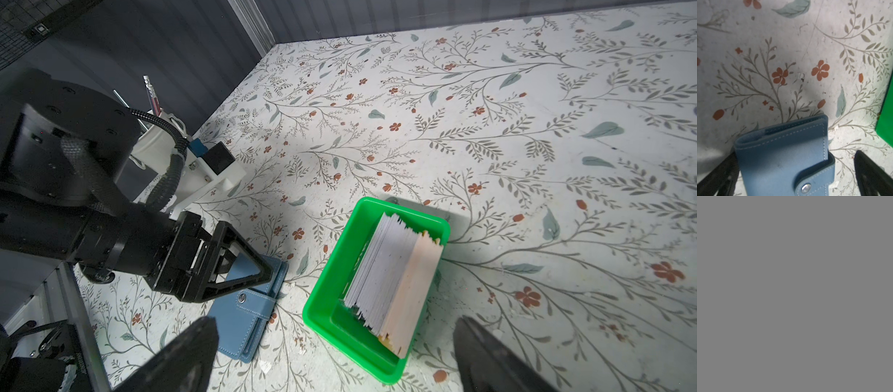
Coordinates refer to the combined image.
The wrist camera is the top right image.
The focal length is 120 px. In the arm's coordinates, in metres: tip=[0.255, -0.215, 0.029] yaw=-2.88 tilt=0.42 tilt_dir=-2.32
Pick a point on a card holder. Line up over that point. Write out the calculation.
Card holder: pixel (783, 158)
Where the gripper would land: (794, 155)
Offset right in the picture ≈ -0.009 m
Offset up in the picture ≈ 0.000 m
Picture right, in the arm's axes = (cos(yaw), sin(yaw)) = (cos(-2.88), sin(-2.88)) = (-0.966, -0.259)
Picture up, in the arm's axes = (-sin(yaw), cos(yaw)) = (0.259, -0.966)
Move = offset right · picture right + offset up · picture up = -0.009 · (-0.966, -0.259) + 0.000 · (0.259, -0.966) = (0.009, 0.002) m
Target = tip + move = (0.255, -0.215) + (0.009, 0.002) = (0.264, -0.213) m
Length of the move = √(0.009² + 0.002²) = 0.009 m
Already lined up (within 0.02 m)? 0.009 < 0.02, so yes
